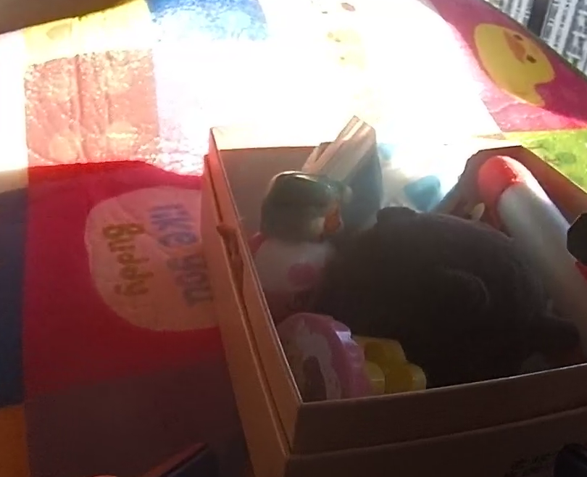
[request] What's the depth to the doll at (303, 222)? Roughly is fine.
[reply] 20 cm
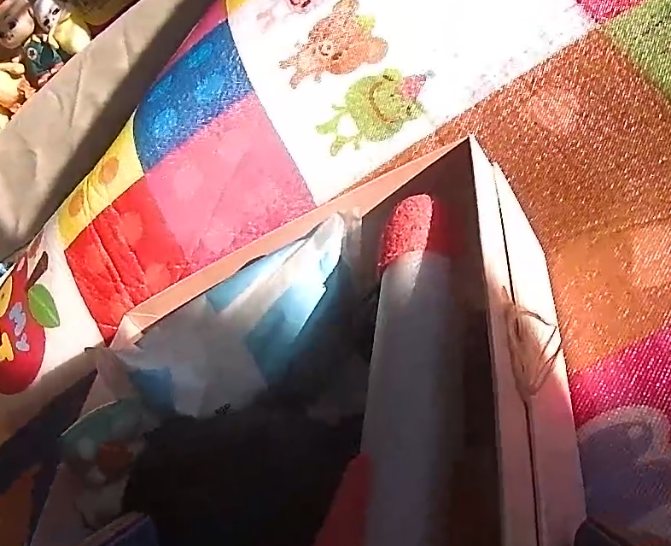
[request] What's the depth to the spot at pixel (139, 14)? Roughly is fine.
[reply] 135 cm
